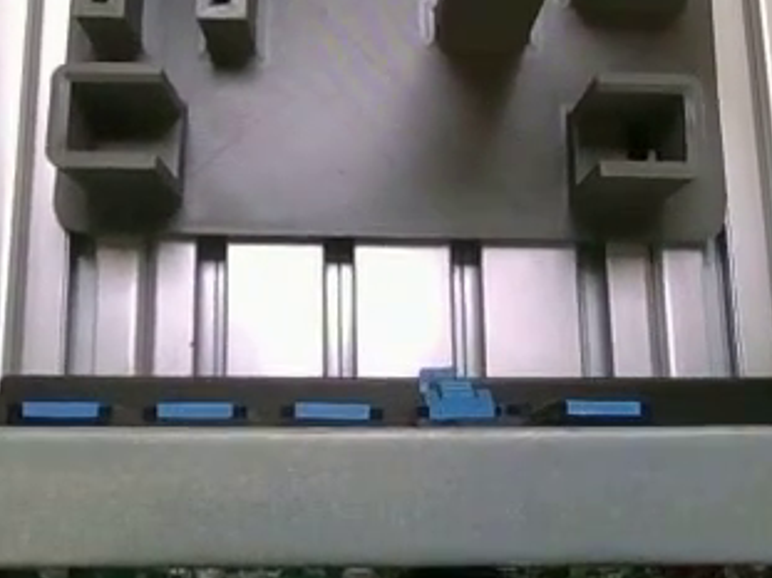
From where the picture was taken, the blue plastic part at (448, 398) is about 156 millimetres away.
